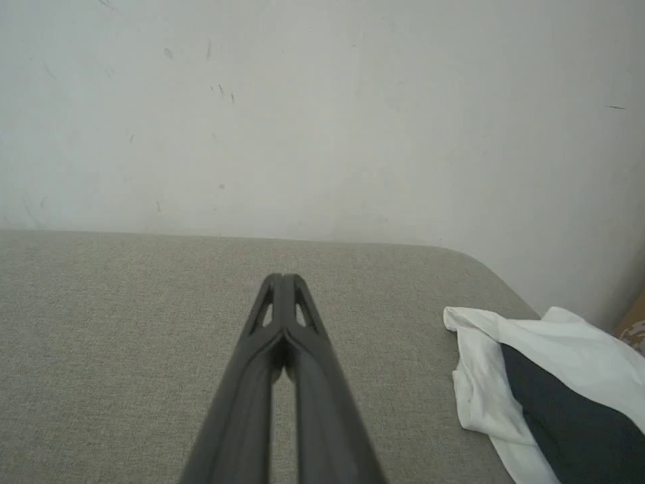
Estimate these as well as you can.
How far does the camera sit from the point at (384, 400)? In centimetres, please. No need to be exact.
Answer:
It's roughly 27 centimetres from the lens.
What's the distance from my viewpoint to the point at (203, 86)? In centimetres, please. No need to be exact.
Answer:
That's 52 centimetres.
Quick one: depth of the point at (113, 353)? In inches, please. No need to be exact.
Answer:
Somewhere near 10 inches.
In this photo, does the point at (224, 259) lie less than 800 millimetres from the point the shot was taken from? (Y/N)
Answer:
Y
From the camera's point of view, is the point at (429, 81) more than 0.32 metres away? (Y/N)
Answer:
Y
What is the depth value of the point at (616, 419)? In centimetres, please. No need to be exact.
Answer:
Estimated at 26 centimetres.
